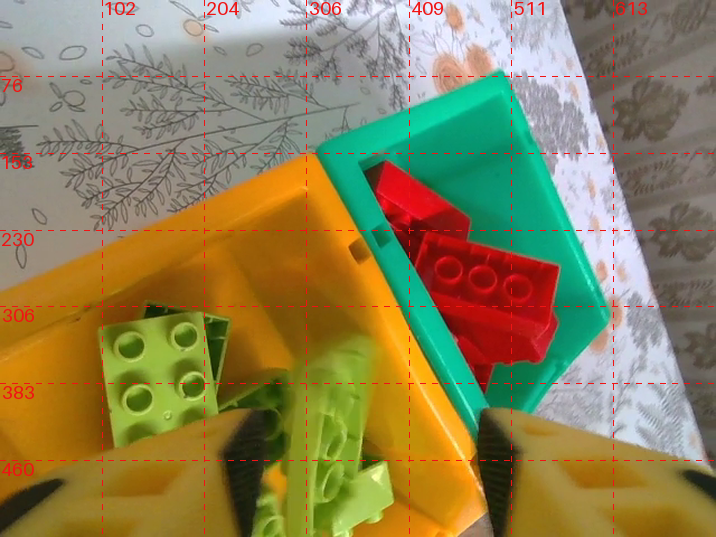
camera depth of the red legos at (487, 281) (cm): 20.1
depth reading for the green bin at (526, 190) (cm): 21.6
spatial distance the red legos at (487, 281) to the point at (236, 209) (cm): 12.6
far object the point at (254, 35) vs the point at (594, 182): point at (594, 182)
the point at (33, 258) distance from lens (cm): 15.3
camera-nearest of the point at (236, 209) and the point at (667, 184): point at (236, 209)
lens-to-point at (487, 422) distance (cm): 8.6
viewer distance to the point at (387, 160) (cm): 21.4
